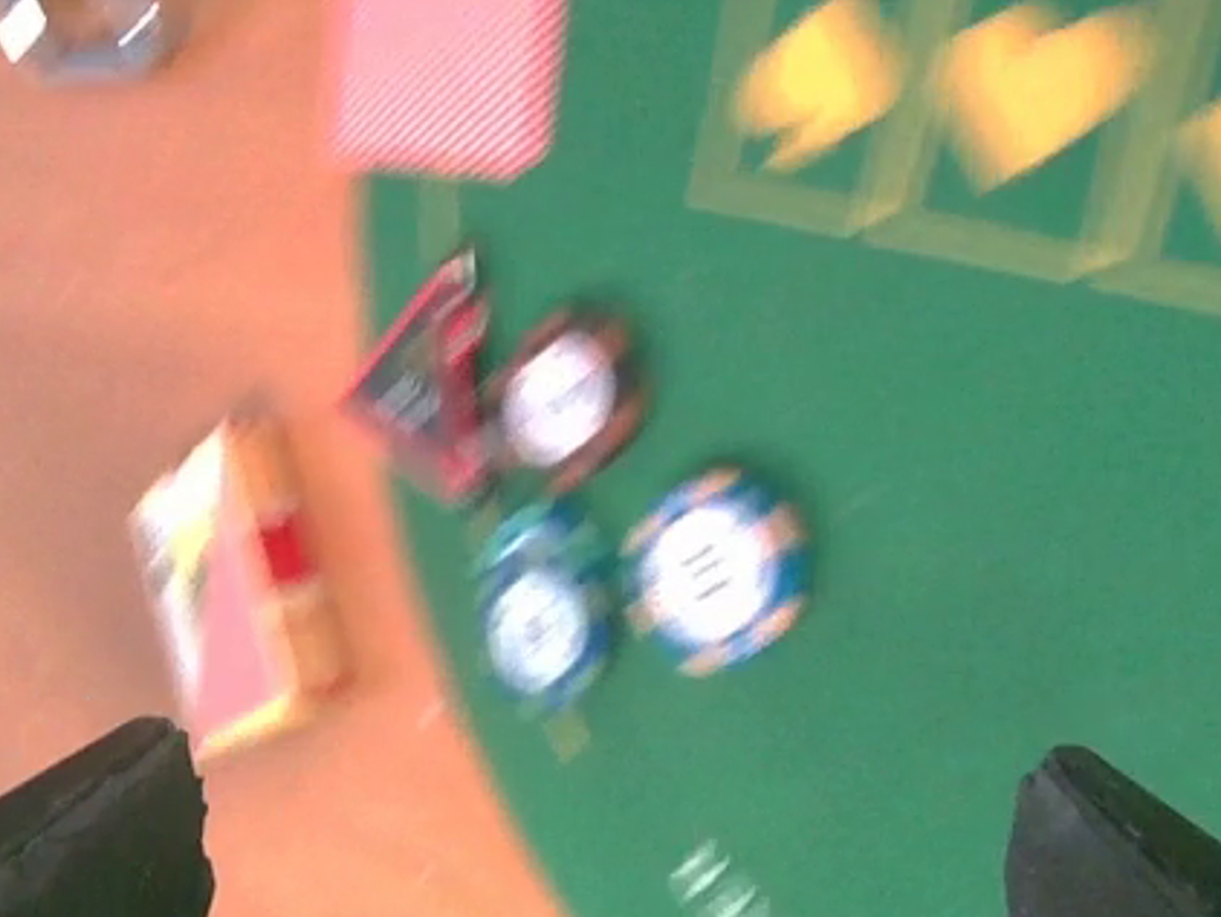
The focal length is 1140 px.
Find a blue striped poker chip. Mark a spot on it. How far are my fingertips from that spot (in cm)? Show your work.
Where the fingertips would meet: at (615, 799), depth ~ 9.5 cm
Blue striped poker chip: at (721, 551), depth ~ 24.2 cm
Forward = object depth - fingertip depth = 24.2 - 9.5 = 14.7 cm
Right of the fingertips ~ 2.4 cm
Down from the fingertips ~ -0.1 cm
Distance = sqrt(forward**2 + right**2 + down**2) = sqrt(14.7**2 + 2.4**2 + (-0.1)**2) = 14.9 cm
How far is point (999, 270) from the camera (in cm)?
21.1
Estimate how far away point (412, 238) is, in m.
0.323
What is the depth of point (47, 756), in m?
0.501
